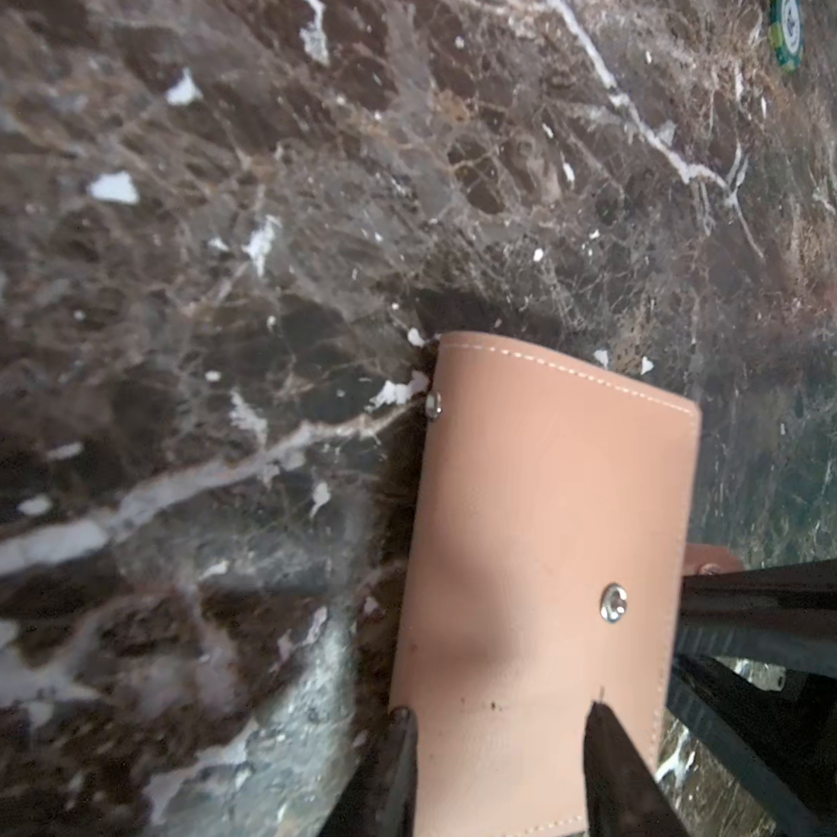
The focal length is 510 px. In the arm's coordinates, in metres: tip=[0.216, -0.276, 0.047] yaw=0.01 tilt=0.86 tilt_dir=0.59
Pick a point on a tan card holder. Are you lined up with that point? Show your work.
Tan card holder: at (558, 447)
Going straight down, the gripper lands at: (434, 701)
Error right in the picture ≈ 0.027 m
Error up in the picture ≈ 0.048 m
Picture right, in the arm's axes = (cos(yaw), sin(yaw)) = (cos(0.01), sin(0.01)) = (1.000, 0.010)
Picture up, in the arm's axes = (-sin(yaw), cos(yaw)) = (-0.010, 1.000)
Move = error right × picture right + error up × picture up = 0.027 × (1.000, 0.010) + 0.048 × (-0.010, 1.000) = (0.027, 0.048) m
Goal = tip + move = (0.216, -0.276) + (0.027, 0.048) = (0.243, -0.228) m
Length of the move = √(0.027² + 0.048²) = 0.055 m
Lined up (within 0.02 m)? 0.055 ≥ 0.02, so no
